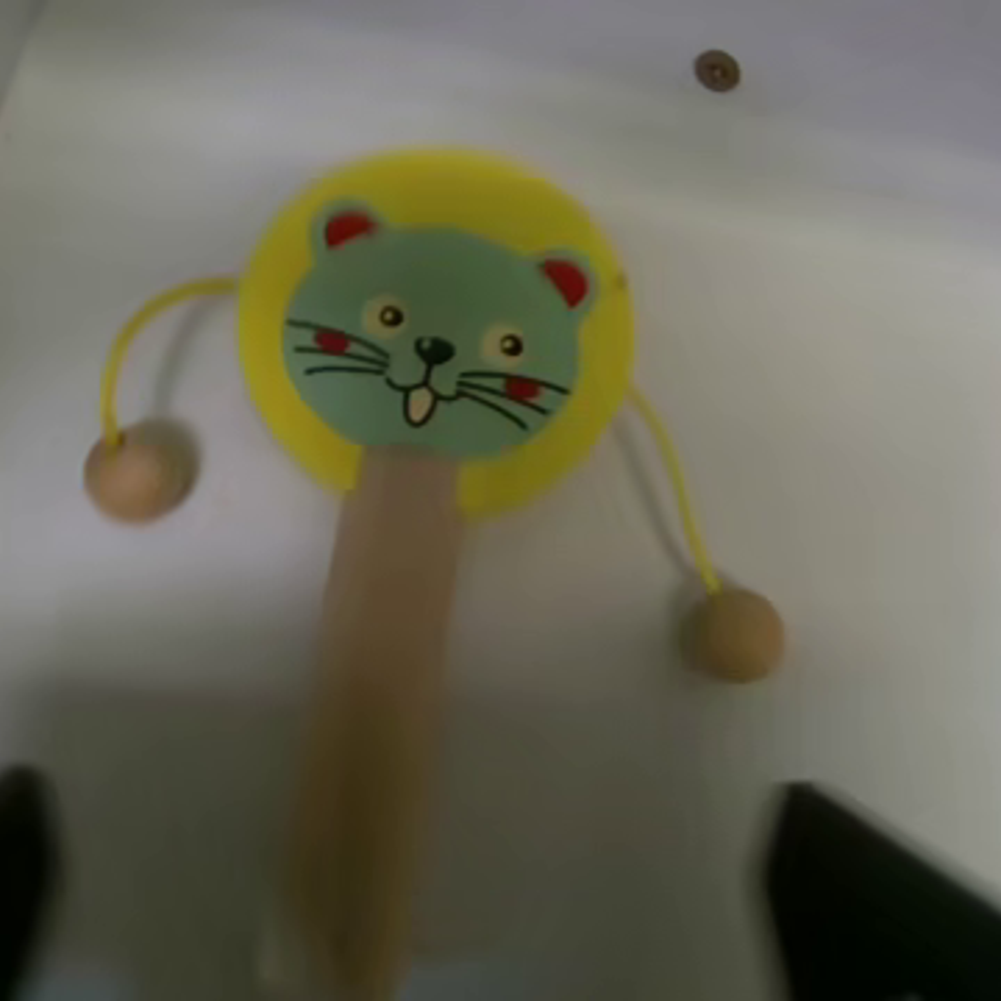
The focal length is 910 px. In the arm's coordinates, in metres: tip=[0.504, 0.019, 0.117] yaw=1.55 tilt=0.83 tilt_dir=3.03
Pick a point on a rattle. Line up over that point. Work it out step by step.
Rattle: pixel (432, 290)
Spot straight below the gripper: (405, 790)
Error right in the picture ≈ 0.002 m
Error up in the picture ≈ 0.065 m
Picture right, in the arm's axes = (cos(yaw), sin(yaw)) = (cos(1.55), sin(1.55)) = (0.021, 1.000)
Picture up, in the arm's axes = (-sin(yaw), cos(yaw)) = (-1.000, 0.021)
Move = error right · picture right + error up · picture up = 0.002 · (0.021, 1.000) + 0.065 · (-1.000, 0.021) = (-0.065, 0.003) m
Goal = tip + move = (0.504, 0.019) + (-0.065, 0.003) = (0.439, 0.022) m
Distance to move = √((-0.065)² + 0.003²) = 0.065 m
Lined up before moving (within 0.02 m)? 0.065 ≥ 0.02, so no
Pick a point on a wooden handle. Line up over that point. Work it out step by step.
Wooden handle: pixel (390, 588)
Spot straight below the gripper: (405, 790)
Error right in the picture ≈ -0.002 m
Error up in the picture ≈ 0.024 m
Picture right, in the arm's axes = (cos(yaw), sin(yaw)) = (cos(1.55), sin(1.55)) = (0.021, 1.000)
Picture up, in the arm's axes = (-sin(yaw), cos(yaw)) = (-1.000, 0.021)
Move = error right · picture right + error up · picture up = -0.002 · (0.021, 1.000) + 0.024 · (-1.000, 0.021) = (-0.024, -0.001) m
Goal = tip + move = (0.504, 0.019) + (-0.024, -0.001) = (0.480, 0.018) m
Distance to move = √((-0.024)² + (-0.001)²) = 0.024 m
Lined up before moving (within 0.02 m)? 0.024 ≥ 0.02, so no
